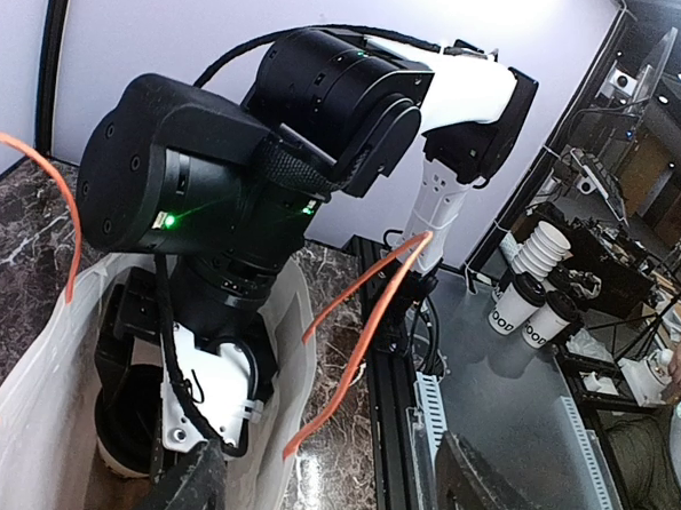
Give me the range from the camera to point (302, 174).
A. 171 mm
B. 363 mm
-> A
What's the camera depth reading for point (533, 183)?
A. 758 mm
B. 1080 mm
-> A
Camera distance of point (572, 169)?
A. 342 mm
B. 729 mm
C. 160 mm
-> B
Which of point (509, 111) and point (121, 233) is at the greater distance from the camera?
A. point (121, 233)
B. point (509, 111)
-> B
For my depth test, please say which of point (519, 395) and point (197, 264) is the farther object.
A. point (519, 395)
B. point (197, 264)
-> A
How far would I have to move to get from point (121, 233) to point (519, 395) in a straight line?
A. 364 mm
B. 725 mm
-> B
